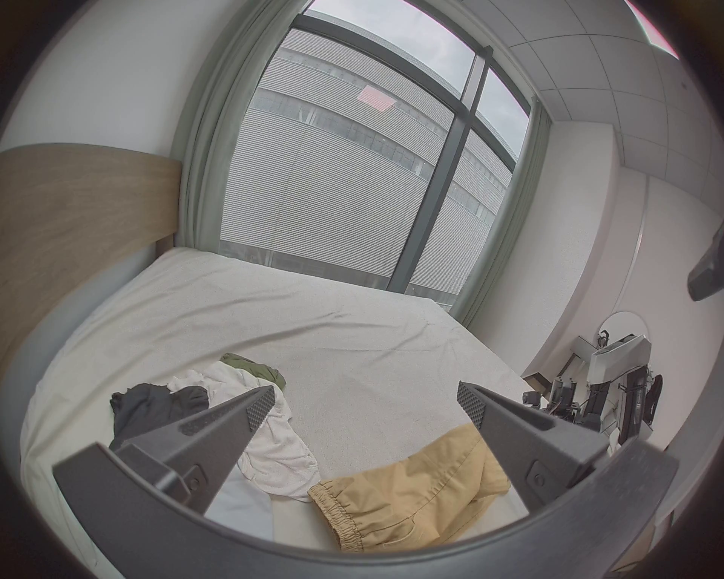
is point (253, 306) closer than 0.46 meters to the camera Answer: no
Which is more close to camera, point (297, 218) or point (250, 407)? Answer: The nearer one is point (250, 407).
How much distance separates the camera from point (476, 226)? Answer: Roughly 1.64 meters.
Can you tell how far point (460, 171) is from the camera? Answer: Roughly 1.36 meters from the viewpoint.
